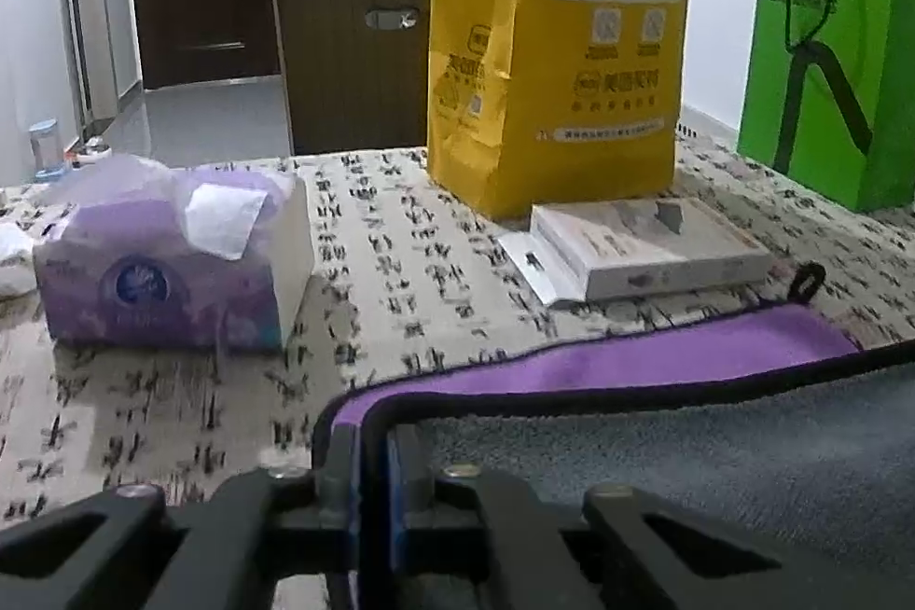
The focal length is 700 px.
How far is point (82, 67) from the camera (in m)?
3.418
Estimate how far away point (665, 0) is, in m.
0.417
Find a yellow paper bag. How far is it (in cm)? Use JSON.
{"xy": [565, 20], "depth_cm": 40.3}
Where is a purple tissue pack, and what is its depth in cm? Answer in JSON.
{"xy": [173, 263], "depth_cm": 31.6}
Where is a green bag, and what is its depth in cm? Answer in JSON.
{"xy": [836, 48], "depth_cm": 47.2}
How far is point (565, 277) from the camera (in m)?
0.386
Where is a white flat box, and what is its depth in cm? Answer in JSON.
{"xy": [648, 250], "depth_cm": 37.8}
